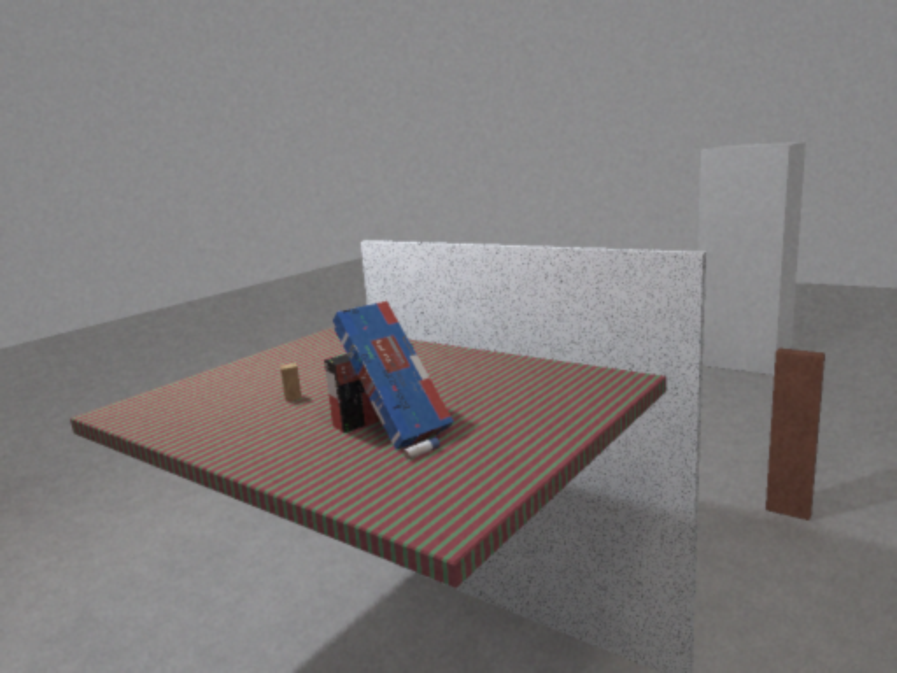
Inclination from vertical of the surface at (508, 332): 0 degrees
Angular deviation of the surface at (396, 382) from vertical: 44 degrees
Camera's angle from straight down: 74 degrees
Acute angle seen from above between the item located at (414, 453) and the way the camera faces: 53 degrees
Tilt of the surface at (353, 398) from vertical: 0 degrees
